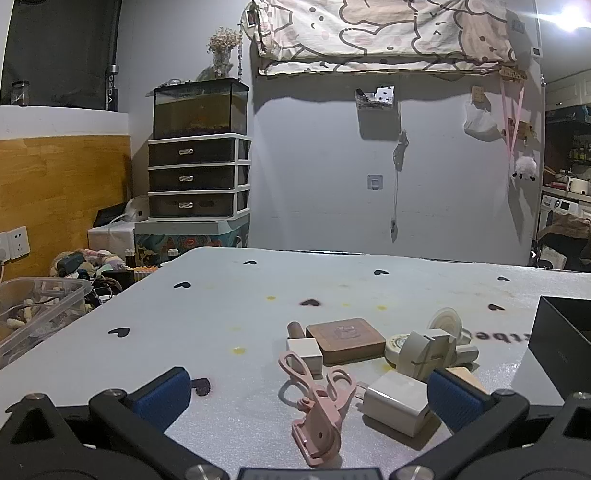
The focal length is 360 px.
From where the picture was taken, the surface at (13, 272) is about 83.1 centimeters away.
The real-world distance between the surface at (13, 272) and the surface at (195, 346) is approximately 86.3 centimeters.
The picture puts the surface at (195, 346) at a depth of 38.2 centimeters.
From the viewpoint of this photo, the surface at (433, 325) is 38.2 centimeters away.
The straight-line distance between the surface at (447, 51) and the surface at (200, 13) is 98.0 centimeters.
